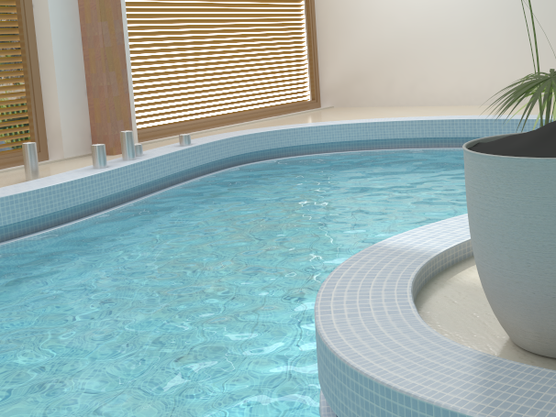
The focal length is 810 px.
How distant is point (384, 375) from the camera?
2.27 m

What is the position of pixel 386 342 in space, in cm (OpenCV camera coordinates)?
(33, 41, 251)

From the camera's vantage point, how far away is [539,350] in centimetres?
249

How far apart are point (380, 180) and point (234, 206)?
58.8 inches

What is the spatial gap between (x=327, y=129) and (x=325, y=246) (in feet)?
13.9

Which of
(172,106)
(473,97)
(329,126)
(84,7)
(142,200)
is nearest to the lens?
(142,200)

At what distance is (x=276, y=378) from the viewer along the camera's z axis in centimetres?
316

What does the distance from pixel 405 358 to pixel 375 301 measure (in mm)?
544

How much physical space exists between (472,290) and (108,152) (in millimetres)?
5773

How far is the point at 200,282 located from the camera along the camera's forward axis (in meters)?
4.51

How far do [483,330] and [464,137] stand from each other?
636cm

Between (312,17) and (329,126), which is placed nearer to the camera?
(329,126)

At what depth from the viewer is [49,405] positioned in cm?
309

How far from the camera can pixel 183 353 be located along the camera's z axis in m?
3.50

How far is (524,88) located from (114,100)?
5.84 metres

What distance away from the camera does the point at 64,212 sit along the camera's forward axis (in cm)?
639

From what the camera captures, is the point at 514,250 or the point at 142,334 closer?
the point at 514,250

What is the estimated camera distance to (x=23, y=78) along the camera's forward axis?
8.23 m

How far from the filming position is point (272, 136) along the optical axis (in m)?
8.96

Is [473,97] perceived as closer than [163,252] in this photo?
No

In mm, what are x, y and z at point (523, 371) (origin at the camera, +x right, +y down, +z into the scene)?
(670, 445, 2224)

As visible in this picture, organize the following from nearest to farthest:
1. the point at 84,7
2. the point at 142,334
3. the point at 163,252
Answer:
the point at 142,334 < the point at 163,252 < the point at 84,7

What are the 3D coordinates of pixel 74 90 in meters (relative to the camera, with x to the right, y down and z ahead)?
(-2.04, -1.19, 8.21)
